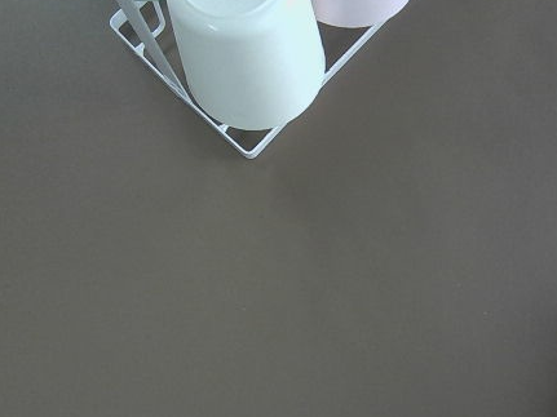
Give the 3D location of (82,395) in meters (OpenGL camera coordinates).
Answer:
(-0.125, -0.120, -0.390)

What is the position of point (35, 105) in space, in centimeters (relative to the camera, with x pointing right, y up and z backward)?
(-16.5, 7.0, -41.9)

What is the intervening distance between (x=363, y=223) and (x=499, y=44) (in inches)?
6.21

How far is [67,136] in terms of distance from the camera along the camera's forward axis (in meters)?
0.415

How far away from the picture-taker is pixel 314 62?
0.301 meters

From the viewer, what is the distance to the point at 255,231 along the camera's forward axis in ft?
1.311

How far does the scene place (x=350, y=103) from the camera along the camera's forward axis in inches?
16.10

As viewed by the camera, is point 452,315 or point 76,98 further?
point 76,98

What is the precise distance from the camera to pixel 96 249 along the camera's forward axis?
403 millimetres

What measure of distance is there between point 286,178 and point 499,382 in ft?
0.628

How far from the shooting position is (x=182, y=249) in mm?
400

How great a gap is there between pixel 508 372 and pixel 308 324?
132 millimetres

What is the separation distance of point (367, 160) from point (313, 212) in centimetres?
5.1

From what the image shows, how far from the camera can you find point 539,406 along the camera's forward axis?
0.376 meters

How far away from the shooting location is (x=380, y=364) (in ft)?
1.258

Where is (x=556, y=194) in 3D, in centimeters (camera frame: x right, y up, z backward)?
(18.6, 1.0, -39.4)

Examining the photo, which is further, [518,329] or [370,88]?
[370,88]

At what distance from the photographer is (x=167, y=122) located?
16.26 inches

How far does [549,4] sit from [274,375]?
0.317 m

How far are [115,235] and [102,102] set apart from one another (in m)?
0.092
